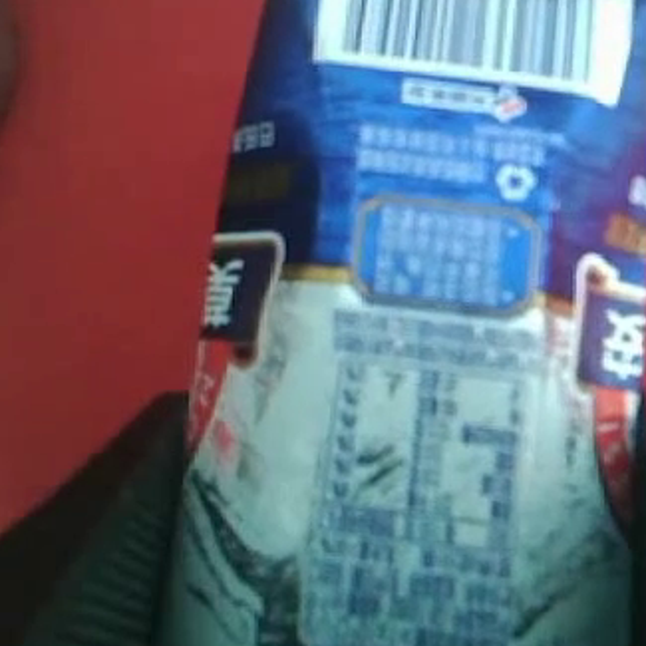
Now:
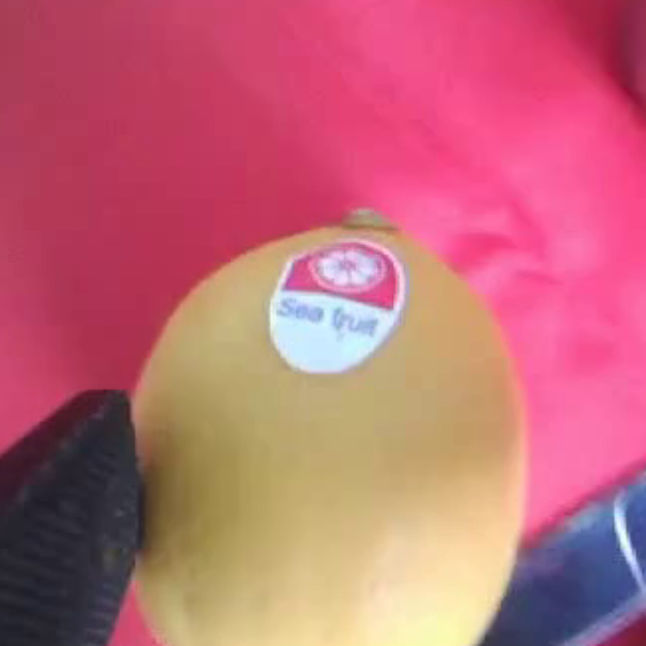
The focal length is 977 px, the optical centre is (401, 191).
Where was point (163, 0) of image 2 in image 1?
out of view
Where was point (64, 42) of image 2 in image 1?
out of view
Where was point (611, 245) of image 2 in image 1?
out of view
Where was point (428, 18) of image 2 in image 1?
out of view
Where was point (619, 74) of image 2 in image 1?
out of view
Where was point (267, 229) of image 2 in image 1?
out of view
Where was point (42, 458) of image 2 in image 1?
on the gripper
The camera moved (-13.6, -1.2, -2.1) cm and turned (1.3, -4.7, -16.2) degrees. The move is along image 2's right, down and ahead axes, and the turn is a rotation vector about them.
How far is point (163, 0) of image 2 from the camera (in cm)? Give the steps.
Match in image 1: out of view, so can't triangulate
Estimated depth ≈ 18.9 cm
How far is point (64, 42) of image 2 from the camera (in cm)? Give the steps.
Match in image 1: out of view, so can't triangulate
Estimated depth ≈ 18.8 cm
